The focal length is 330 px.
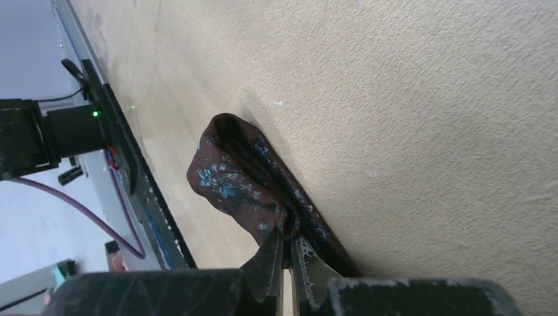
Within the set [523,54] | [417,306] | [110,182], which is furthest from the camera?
[110,182]

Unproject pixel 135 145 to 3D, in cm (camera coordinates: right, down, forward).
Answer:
(-17.1, -1.4, 39.9)

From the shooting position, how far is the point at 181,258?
0.353m

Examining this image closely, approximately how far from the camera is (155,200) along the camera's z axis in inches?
14.85

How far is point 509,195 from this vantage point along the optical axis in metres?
0.076

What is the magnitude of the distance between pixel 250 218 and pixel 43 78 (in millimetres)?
730

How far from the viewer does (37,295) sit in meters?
2.569

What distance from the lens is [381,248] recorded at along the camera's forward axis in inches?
4.58

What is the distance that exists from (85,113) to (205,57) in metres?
0.319

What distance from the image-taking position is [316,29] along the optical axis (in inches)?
4.42

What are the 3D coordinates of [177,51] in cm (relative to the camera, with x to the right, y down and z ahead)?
(-6.7, -7.0, 21.8)

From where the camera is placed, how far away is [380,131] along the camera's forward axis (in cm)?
10.2

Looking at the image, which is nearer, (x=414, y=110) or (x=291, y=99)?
(x=414, y=110)

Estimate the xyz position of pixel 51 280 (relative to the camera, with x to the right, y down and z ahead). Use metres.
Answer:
(-1.768, 0.949, 2.616)

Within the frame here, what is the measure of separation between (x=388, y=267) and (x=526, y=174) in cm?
5.9

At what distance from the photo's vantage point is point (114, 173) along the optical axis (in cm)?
54.0

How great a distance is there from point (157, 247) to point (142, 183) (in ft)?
0.273

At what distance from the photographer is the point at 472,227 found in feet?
0.283

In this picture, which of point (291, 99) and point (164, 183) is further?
point (164, 183)

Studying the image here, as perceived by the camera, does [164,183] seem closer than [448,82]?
No

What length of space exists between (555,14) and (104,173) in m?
0.655

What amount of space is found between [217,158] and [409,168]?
0.274ft

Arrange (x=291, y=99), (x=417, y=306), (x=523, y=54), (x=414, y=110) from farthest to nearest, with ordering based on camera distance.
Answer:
(x=291, y=99), (x=414, y=110), (x=523, y=54), (x=417, y=306)
